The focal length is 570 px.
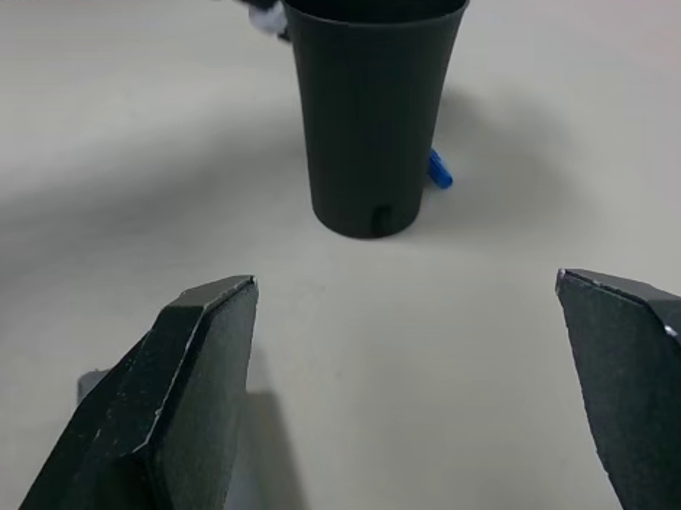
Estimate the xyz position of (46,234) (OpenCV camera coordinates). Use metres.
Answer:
(-0.155, -0.011, 0.299)

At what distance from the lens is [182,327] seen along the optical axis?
0.247ft

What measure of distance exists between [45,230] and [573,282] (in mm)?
283

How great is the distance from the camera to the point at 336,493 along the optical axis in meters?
0.191

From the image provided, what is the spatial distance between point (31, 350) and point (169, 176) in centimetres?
13.3

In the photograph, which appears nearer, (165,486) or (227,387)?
(165,486)

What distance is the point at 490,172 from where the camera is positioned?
340 mm

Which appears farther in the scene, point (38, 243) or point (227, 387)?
point (38, 243)

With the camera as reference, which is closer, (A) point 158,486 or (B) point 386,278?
(A) point 158,486

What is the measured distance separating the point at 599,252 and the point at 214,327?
258mm

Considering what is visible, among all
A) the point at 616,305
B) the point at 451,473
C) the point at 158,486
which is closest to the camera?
the point at 158,486

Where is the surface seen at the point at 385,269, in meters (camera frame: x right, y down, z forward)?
(0.021, 0.007, 0.274)

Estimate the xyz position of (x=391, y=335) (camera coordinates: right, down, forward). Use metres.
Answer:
(0.021, 0.034, 0.243)

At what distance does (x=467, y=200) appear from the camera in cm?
31.9

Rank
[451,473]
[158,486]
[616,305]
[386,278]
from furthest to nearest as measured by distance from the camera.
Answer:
1. [386,278]
2. [451,473]
3. [616,305]
4. [158,486]

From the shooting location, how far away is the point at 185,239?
0.295 m

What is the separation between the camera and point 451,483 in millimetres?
192

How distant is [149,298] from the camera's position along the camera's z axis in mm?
264

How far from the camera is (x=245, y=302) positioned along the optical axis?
0.316 feet

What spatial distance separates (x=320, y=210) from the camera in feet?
0.977

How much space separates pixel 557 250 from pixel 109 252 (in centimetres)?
22.7

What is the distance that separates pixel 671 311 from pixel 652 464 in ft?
0.065

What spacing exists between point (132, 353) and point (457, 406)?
165mm
